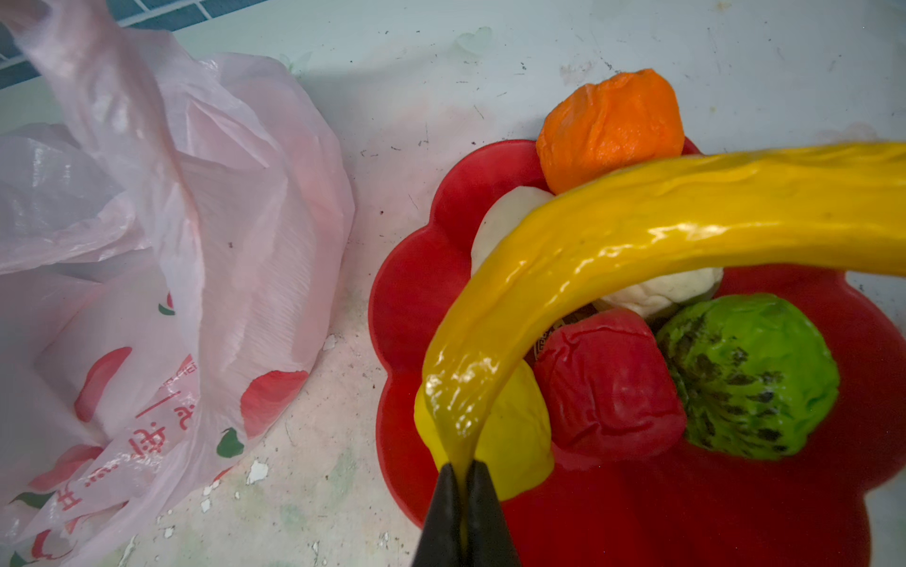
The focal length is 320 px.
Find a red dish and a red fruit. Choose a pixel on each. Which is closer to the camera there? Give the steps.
Red dish: at (687, 506), depth ~ 16.2 cm
Red fruit: at (605, 382), depth ~ 14.1 cm
Compare the depths: 14.1 < 16.2
Closer to the camera: red fruit
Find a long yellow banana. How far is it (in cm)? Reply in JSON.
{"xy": [813, 205], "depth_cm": 8.1}
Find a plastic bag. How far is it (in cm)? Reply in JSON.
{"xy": [158, 349], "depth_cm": 26.6}
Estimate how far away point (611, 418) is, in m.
0.139
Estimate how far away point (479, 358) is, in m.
0.091
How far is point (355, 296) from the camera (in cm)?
25.0
